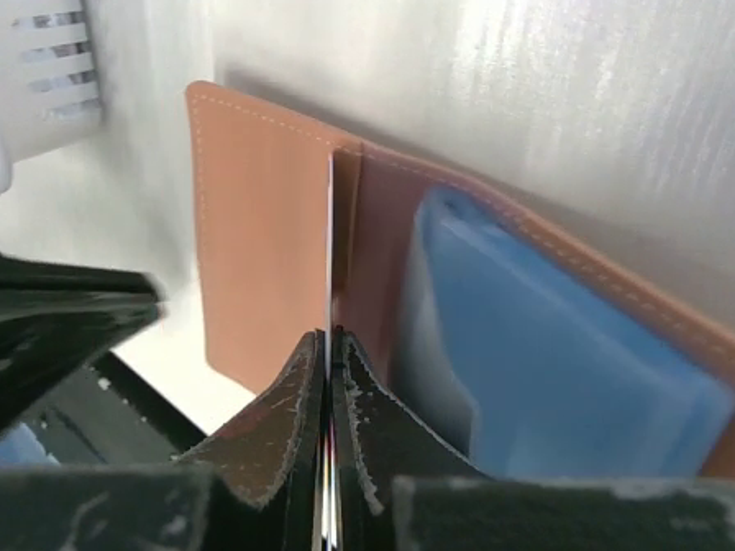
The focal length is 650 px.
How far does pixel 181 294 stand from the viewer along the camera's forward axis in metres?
0.239

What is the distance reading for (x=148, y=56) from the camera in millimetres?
198

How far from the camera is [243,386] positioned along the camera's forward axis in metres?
0.224

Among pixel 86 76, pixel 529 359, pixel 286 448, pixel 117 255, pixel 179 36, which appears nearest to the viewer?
pixel 286 448

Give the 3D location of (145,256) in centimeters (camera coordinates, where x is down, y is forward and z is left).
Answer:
(-0.7, 24.7, 8.6)

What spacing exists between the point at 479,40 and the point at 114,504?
113mm

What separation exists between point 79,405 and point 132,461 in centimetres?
5.3

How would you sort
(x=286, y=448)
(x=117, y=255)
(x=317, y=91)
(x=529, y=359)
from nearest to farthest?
(x=286, y=448), (x=529, y=359), (x=317, y=91), (x=117, y=255)

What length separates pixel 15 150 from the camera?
0.655 ft

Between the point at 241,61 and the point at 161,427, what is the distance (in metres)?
0.192

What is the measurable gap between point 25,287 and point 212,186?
0.065 metres

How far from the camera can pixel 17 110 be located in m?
0.196

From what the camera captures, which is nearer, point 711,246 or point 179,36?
point 711,246

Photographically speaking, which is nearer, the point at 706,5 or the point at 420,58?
the point at 706,5

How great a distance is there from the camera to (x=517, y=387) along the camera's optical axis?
13.4 centimetres

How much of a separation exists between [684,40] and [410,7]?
5.4 cm

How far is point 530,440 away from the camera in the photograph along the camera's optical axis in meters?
0.136

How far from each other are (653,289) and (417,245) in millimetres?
51

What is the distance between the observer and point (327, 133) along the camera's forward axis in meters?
0.151

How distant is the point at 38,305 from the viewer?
0.190m

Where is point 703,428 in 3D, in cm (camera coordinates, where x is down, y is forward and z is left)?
(2.5, 10.5, -5.4)

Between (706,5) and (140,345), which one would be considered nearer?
(706,5)

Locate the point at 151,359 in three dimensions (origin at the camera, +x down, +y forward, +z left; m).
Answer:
(0.037, 0.278, 0.094)
